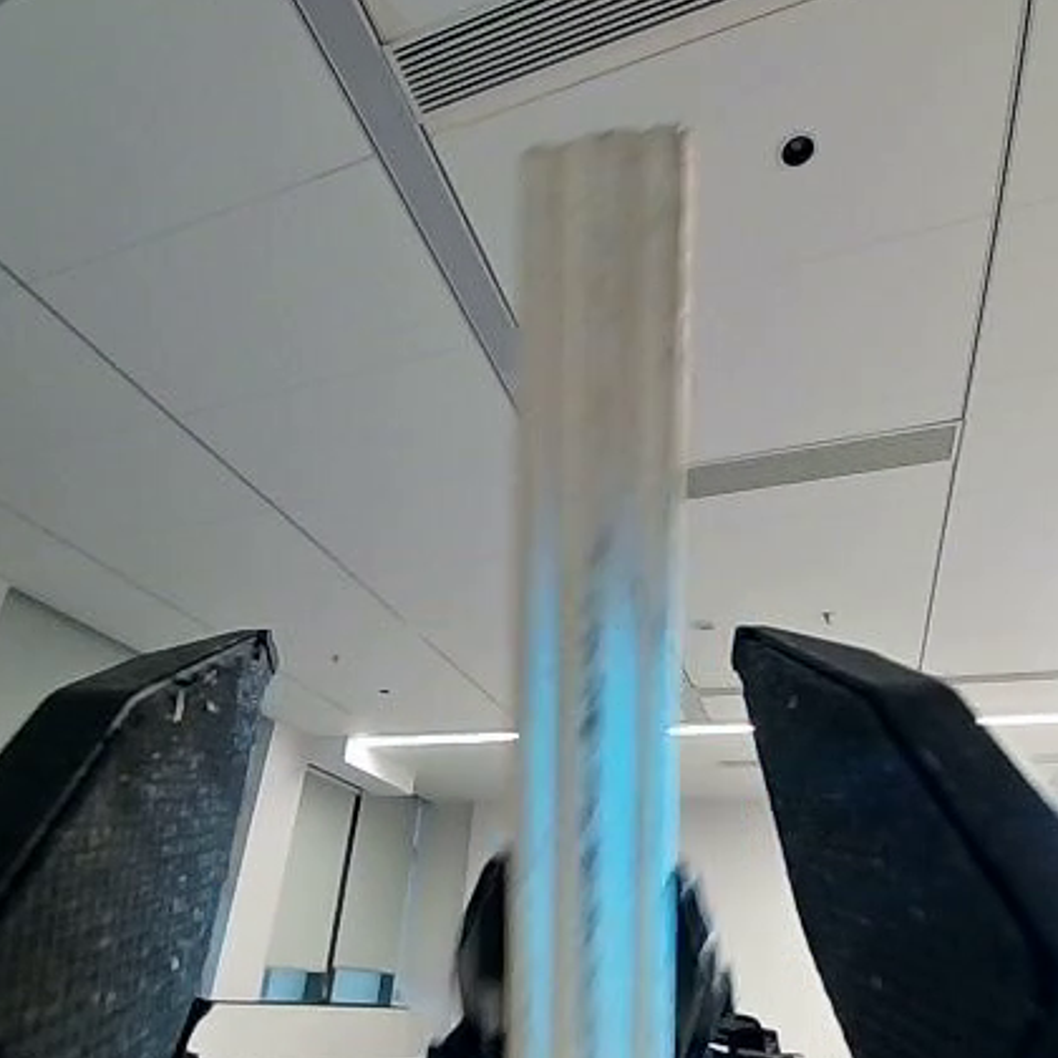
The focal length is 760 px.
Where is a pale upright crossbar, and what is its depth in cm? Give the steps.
Position in the image: (605, 575)
Opposite edges: (516, 632), (677, 634)
Size in the image = sqrt((677 - 516)^2 + (634 - 632)^2) = 161 px
Real size: about 2.0 cm
Distance = focal length * real size / size in the image = 760 * 2.0 / 161 = 9.4 cm
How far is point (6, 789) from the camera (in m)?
0.06
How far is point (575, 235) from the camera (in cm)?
9.7
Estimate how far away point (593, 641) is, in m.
0.10
